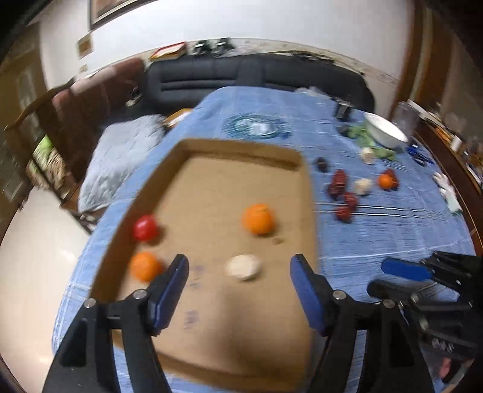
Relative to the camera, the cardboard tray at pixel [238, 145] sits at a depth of 11.0 in.
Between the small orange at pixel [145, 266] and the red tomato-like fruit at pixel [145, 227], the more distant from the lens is the red tomato-like fruit.
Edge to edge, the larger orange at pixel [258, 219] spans 1.5 in.
